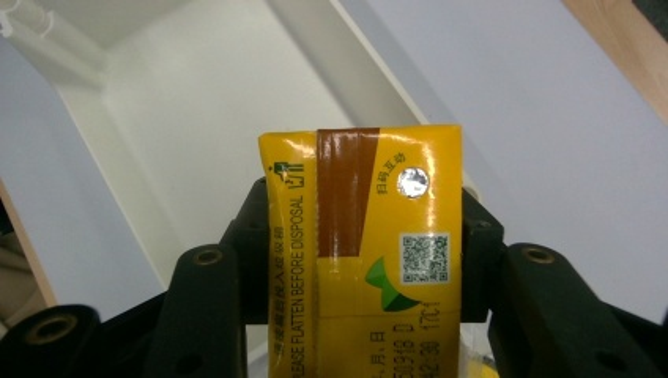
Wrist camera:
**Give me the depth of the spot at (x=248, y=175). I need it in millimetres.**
283 mm

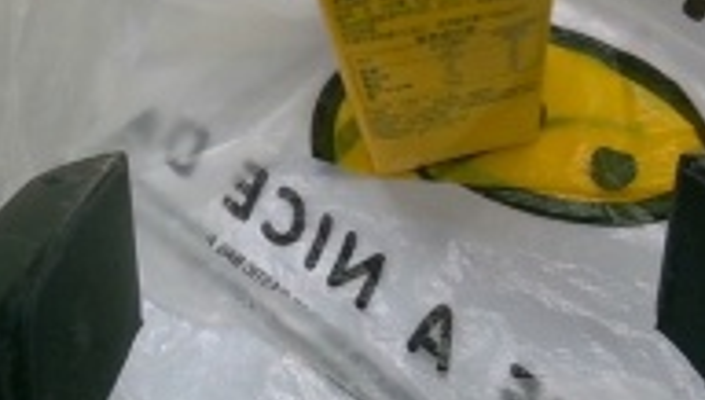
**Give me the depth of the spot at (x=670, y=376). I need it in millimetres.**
174 mm

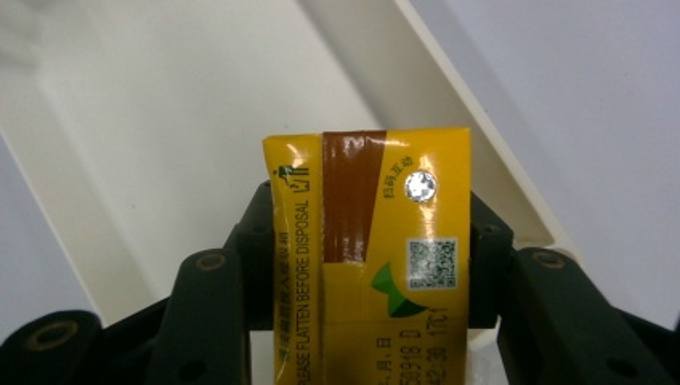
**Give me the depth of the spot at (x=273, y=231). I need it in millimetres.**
78 mm

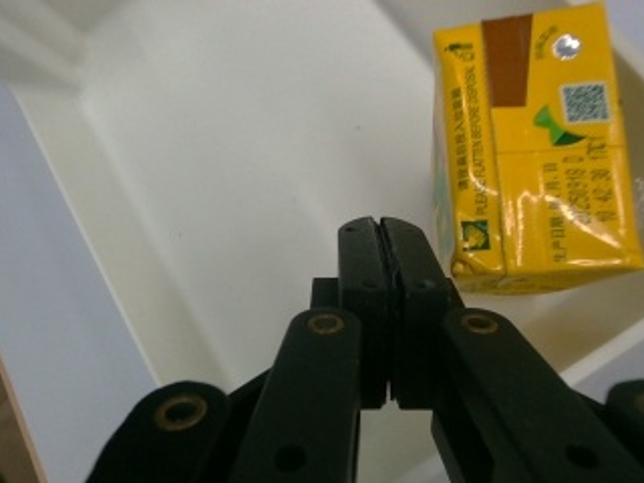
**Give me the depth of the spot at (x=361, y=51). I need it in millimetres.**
227 mm

